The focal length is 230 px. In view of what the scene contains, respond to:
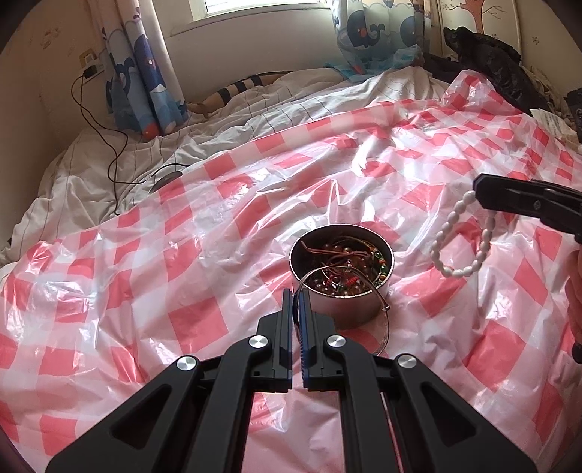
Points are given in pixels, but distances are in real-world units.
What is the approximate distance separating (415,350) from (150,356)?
0.831 feet

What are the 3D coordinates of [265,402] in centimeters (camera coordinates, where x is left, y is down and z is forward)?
(2.2, 14.1, 15.9)

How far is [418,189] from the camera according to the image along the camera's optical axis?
1.011ft

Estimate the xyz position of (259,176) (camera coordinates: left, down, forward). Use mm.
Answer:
(53, -100, 378)

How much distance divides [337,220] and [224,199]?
18.2cm

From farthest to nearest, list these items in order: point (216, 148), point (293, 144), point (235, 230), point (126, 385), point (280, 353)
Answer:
point (216, 148) → point (293, 144) → point (235, 230) → point (126, 385) → point (280, 353)

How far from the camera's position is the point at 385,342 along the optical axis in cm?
17.2

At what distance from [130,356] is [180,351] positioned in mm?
75

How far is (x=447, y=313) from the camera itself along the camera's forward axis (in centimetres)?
17.2

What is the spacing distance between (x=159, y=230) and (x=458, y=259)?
0.441 m

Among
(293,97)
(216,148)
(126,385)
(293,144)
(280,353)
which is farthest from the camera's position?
(293,97)

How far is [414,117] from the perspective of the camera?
50.1 centimetres

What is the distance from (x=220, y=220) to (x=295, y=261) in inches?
5.83

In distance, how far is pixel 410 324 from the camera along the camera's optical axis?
0.576 feet

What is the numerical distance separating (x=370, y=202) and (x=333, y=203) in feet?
0.174

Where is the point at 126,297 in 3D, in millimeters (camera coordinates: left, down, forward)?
(215, 79, 237)

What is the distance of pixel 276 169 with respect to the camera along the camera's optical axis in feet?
1.243

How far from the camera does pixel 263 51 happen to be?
75.7 cm

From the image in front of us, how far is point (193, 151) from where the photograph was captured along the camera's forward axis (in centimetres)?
55.8

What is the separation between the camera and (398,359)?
6.6 centimetres

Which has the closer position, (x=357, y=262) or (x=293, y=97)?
(x=357, y=262)

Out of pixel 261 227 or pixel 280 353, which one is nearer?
pixel 280 353
